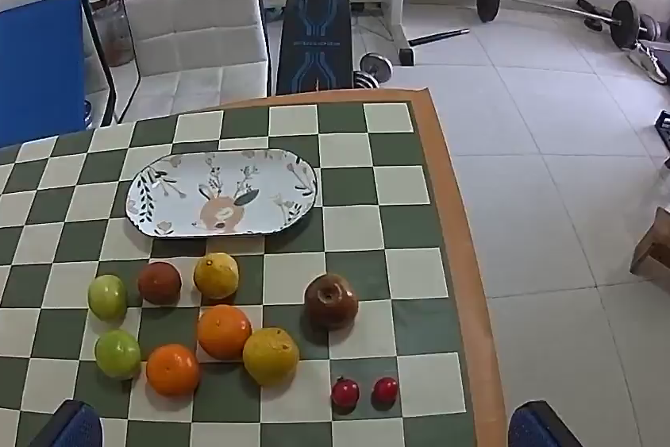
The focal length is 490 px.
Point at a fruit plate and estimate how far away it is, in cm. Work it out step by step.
Pixel: (266, 188)
Edges: (127, 197), (317, 189)
Size in pixels = sqrt((317 - 127)^2 + (197 - 189)^2) = 190 px
Real size ≈ 28.4 cm
Distance from the camera = focal length * real size / size in pixels = 490 * 28.4 / 190 = 73.2 cm
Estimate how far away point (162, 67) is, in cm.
137.5
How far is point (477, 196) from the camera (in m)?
1.638
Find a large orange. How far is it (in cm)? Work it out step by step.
Pixel: (221, 325)
Edges: (211, 355), (234, 306)
Size in pixels = sqrt((234 - 211)^2 + (355 - 306)^2) = 54 px
Real size ≈ 6.3 cm
Distance from the camera = focal length * real size / size in pixels = 490 * 6.3 / 54 = 57.2 cm
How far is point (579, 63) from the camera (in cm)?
209.2
